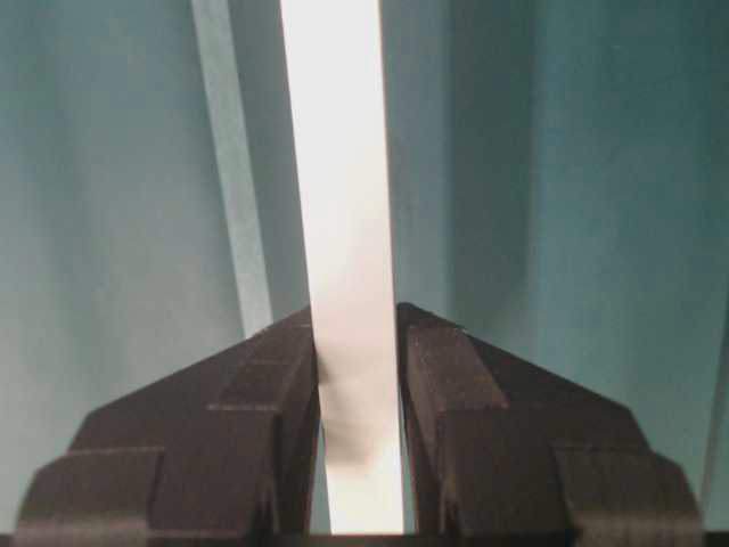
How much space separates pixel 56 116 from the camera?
10.33 inches

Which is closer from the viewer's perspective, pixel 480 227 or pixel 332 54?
pixel 332 54

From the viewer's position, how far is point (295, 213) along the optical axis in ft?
0.905

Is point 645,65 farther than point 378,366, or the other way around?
point 645,65

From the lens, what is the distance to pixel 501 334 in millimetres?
296

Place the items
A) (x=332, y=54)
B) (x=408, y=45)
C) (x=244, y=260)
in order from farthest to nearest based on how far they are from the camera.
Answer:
(x=244, y=260)
(x=408, y=45)
(x=332, y=54)

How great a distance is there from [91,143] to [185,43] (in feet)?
0.165

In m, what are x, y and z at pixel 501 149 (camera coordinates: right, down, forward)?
(0.051, -0.048, 0.267)

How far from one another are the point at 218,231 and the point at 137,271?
1.42 inches

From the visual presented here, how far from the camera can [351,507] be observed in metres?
0.148

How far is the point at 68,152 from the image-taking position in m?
0.268

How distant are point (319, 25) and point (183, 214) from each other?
17.2 cm

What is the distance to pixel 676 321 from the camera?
0.291 m

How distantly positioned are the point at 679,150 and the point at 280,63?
0.472 feet

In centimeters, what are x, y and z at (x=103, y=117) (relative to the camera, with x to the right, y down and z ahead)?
(-9.1, -5.9, 26.3)

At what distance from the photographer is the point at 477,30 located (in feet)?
0.819

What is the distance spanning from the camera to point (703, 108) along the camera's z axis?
0.257 meters

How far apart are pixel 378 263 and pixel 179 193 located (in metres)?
0.165

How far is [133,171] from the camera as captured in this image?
10.68 inches

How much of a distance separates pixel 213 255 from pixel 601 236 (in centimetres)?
14.8

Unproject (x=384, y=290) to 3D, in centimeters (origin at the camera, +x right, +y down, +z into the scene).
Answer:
(0.4, 0.1, 13.0)

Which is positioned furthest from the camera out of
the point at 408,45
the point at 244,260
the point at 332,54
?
the point at 244,260

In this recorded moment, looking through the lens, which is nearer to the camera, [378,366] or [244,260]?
[378,366]
